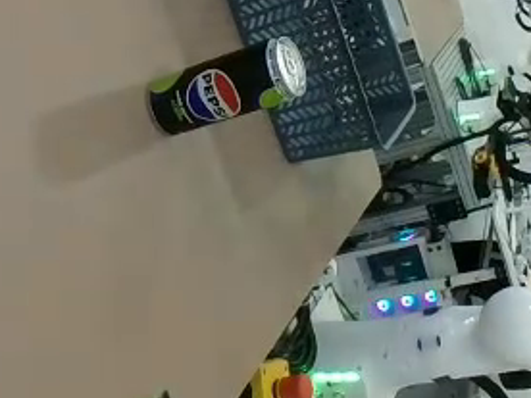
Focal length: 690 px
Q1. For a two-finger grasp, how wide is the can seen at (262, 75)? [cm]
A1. Approx. 5 centimetres

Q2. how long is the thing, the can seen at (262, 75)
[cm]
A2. Approx. 15 centimetres

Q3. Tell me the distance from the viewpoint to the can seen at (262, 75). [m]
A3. Approx. 0.58 metres

